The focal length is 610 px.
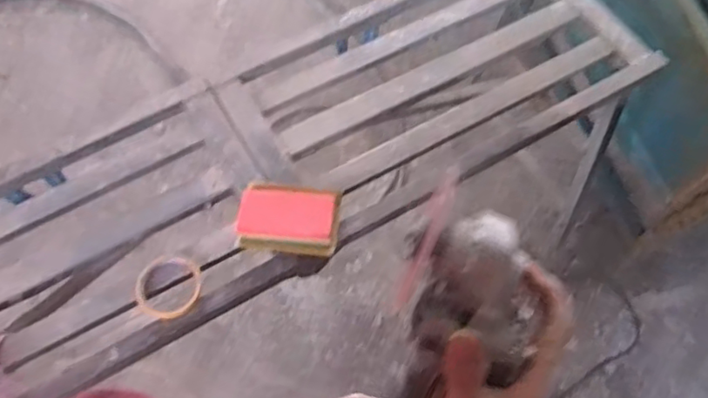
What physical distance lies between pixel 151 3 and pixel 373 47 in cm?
119.0

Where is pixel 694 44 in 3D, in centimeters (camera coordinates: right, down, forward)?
(64.5, -29.2, 114.9)

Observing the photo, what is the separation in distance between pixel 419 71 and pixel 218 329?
0.881 metres

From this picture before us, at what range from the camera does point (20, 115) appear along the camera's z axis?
71.18 inches

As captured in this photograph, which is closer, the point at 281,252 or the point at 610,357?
the point at 281,252

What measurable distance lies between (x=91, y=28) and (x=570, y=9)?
4.681 feet

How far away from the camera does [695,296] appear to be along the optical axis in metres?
1.690

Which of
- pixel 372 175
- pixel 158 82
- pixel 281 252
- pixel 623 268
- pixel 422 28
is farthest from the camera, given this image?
pixel 158 82

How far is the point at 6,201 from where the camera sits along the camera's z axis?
3.042ft

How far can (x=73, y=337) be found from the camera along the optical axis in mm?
829

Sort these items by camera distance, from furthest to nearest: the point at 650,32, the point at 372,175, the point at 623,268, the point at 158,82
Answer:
the point at 158,82, the point at 623,268, the point at 650,32, the point at 372,175

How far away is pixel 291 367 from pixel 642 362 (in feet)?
2.979

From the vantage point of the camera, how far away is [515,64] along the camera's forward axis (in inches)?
49.17

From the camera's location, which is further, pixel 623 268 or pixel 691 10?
pixel 623 268

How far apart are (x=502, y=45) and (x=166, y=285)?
2.231ft

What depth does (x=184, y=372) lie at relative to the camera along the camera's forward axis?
1.487 metres

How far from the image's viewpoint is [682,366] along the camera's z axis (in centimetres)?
159.1

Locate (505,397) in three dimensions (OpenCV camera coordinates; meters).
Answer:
(0.093, 0.122, 0.370)

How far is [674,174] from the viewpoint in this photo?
1259 millimetres

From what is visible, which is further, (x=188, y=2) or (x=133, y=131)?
(x=188, y=2)

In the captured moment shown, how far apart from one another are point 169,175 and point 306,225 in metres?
0.241

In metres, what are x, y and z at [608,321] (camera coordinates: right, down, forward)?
(0.669, 0.323, 1.588)

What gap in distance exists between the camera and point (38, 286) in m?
0.880
